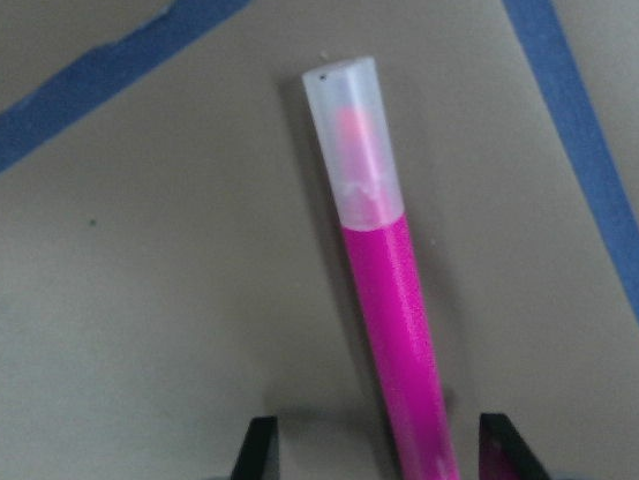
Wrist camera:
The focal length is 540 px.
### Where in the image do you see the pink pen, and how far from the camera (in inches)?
(391, 306), 5.1 inches

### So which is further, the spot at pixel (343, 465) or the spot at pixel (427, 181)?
the spot at pixel (343, 465)

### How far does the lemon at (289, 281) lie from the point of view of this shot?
No lemon in view, so I can't say.

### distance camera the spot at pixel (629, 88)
about 5.0 inches

